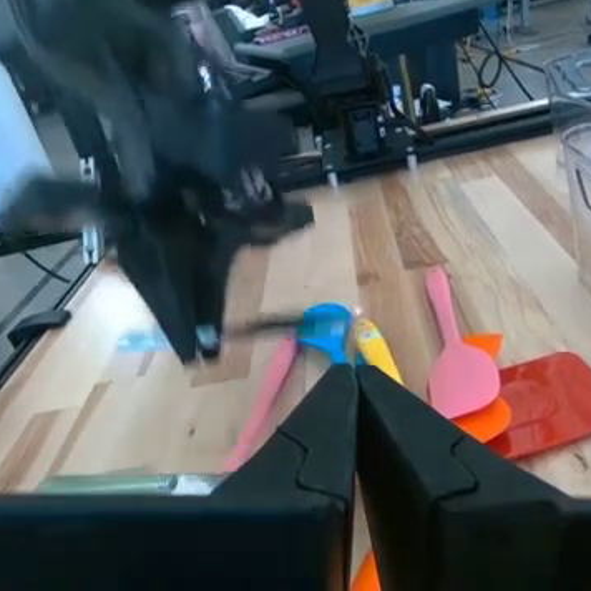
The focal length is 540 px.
Operator: how far sideways is the pink plastic spatula at (464, 374) from the tool tip
[1] left: 7.8 centimeters
[2] right: 7.8 centimeters
Robot: 2
Operator: Compute the lateral displacement of the handle at (279, 366) from the center of the fingertips.
[1] left: 3.1 centimeters
[2] right: 3.1 centimeters
Robot: 1
Operator: What's the remaining forward stroke to the pink plastic spatula at (464, 374)?
[1] 27.1 centimeters
[2] 17.5 centimeters
Robot: 2
Operator: Forward distance along the gripper's axis, fingertips to the handle at (279, 366)?
[1] 7.1 centimeters
[2] 13.4 centimeters
[3] 47.7 centimeters
[4] 25.3 centimeters
Robot: 4
